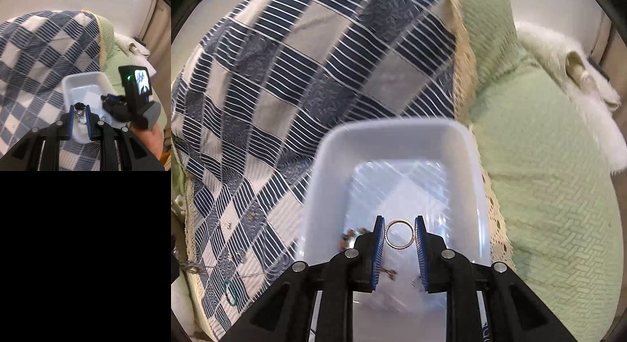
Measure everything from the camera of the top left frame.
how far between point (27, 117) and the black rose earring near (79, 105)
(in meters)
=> It's about 0.294 m.
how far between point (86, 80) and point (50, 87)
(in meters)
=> It's about 0.177 m.
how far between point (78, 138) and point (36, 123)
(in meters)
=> It's about 0.183 m.
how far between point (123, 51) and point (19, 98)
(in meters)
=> It's about 0.731 m.
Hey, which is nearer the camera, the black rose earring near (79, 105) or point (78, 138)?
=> The black rose earring near (79, 105), by the look of it.
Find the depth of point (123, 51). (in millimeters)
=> Roughly 533 mm.
